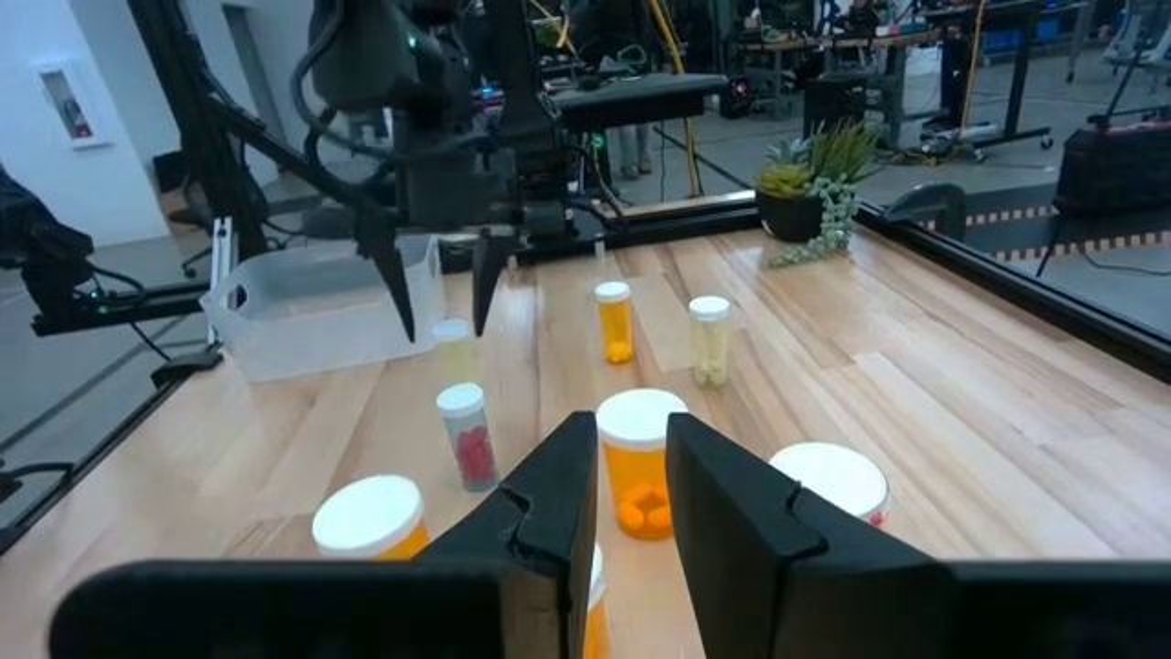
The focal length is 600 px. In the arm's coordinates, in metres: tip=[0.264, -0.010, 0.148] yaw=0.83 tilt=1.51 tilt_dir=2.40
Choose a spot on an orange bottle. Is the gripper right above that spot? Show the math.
Orange bottle: at (639, 480)
Spot straight below the gripper: below the picture
Error right in the picture ≈ 0.005 m
Error up in the picture ≈ 0.144 m
Picture right, in the arm's axes = (cos(yaw), sin(yaw)) = (cos(0.83), sin(0.83)) = (0.675, 0.738)
Picture up, in the arm's axes = (-sin(yaw), cos(yaw)) = (-0.738, 0.675)
Move = error right × picture right + error up × picture up = 0.005 × (0.675, 0.738) + 0.144 × (-0.738, 0.675) = (-0.103, 0.101) m
Goal = tip + move = (0.264, -0.010) + (-0.103, 0.101) = (0.161, 0.091) m
Length of the move = √((-0.103)² + 0.101²) = 0.144 m
Lined up (within 0.02 m)? 0.144 ≥ 0.02, so no
